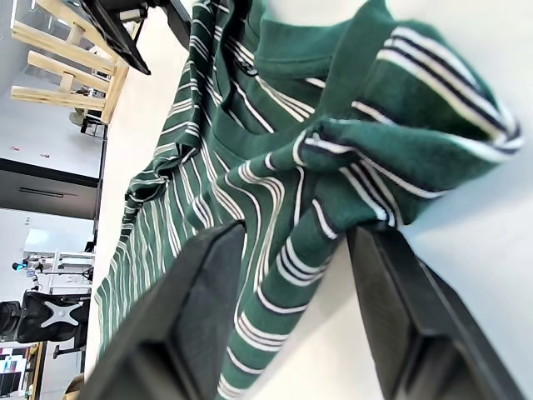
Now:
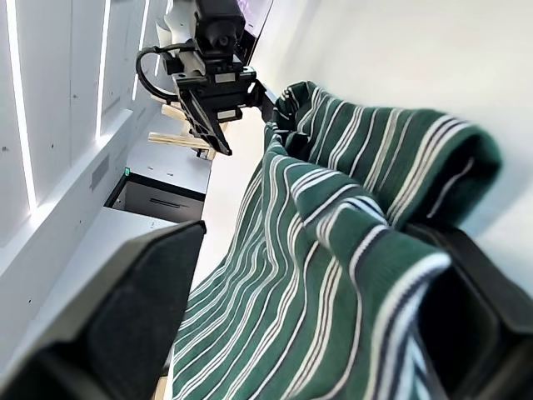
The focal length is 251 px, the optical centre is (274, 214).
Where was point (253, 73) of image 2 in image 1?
out of view
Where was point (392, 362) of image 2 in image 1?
moved
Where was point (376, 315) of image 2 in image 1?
moved
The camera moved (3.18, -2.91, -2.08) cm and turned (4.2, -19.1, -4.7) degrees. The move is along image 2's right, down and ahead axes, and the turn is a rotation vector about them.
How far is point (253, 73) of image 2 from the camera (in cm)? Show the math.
Match in image 1: out of view, so can't triangulate
Depth ≈ 29.2 cm
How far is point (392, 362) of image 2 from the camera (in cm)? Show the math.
Match in image 1: it moved, so can't triangulate
Depth ≈ 7.2 cm
